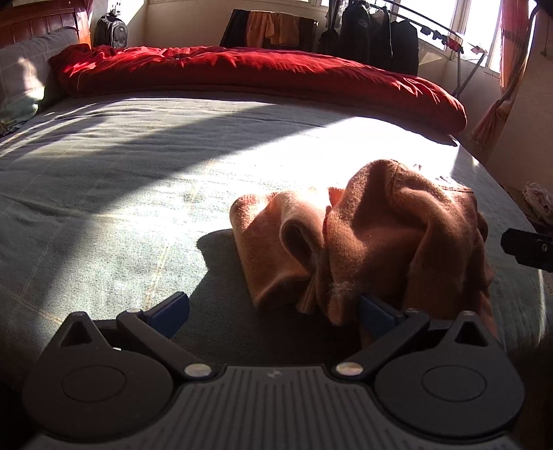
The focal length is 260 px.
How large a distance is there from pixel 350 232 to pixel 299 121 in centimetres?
48.9

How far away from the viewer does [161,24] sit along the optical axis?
1.66 meters

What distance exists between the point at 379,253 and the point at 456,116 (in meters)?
1.07

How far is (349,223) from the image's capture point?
0.599ft

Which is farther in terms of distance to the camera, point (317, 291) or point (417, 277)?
point (317, 291)

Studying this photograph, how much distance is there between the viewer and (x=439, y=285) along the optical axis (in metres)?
0.14

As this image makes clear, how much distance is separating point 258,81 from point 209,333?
0.78 m

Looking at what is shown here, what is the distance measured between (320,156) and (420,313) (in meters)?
0.41

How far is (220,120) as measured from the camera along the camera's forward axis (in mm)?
535

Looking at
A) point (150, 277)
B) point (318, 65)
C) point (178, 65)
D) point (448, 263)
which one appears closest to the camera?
point (448, 263)

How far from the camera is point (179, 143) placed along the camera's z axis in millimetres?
427

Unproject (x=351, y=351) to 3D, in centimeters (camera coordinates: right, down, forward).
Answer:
(6.6, 10.0, 19.8)

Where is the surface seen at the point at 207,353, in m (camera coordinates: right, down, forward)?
(-0.052, 0.094, 0.183)

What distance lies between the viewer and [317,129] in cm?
55.4

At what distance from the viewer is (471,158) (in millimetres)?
729

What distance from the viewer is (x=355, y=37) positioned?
119.4 centimetres

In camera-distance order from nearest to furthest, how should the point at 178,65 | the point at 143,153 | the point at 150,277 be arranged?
1. the point at 150,277
2. the point at 143,153
3. the point at 178,65

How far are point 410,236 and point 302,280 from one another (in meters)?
0.09

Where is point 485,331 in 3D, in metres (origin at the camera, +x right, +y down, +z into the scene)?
(0.077, 0.036, 0.065)

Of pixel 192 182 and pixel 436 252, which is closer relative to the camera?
pixel 436 252

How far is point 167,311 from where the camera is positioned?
115 millimetres

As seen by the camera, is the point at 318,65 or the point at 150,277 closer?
the point at 150,277

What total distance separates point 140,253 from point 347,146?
1.463ft
